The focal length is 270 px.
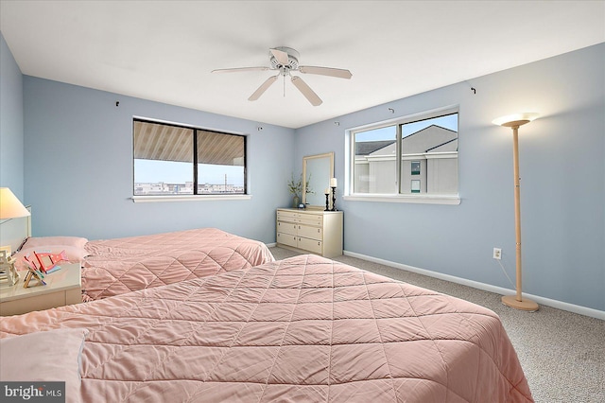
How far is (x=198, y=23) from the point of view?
2135 millimetres

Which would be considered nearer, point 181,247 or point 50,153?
point 181,247

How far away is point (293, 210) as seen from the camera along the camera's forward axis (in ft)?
16.3

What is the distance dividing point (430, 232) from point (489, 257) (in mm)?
706

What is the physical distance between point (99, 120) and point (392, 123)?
160 inches

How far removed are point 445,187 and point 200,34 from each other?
3.28 meters

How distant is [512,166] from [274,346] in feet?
10.3

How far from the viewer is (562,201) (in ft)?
8.50

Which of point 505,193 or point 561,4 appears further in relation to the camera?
point 505,193

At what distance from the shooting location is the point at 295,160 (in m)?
5.66

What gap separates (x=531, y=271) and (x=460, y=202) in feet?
3.17

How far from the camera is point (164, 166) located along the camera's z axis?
430cm

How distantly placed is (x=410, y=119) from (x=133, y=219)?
4.18 m

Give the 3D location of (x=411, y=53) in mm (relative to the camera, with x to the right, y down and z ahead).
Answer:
(1040, -1409, 2578)

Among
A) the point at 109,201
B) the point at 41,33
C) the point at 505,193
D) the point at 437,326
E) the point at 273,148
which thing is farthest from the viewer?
the point at 273,148

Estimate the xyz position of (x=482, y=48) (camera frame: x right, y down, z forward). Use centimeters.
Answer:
(165, -140, 248)

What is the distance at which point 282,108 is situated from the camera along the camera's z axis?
167 inches

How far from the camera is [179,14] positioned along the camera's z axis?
2.03m

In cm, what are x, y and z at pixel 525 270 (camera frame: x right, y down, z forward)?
(232, 71, 282)

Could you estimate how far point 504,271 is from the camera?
294 centimetres

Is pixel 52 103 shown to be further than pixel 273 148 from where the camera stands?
No

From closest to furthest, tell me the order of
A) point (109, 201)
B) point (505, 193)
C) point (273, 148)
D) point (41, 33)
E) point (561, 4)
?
point (561, 4) → point (41, 33) → point (505, 193) → point (109, 201) → point (273, 148)

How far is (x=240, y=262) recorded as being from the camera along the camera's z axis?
2.59m
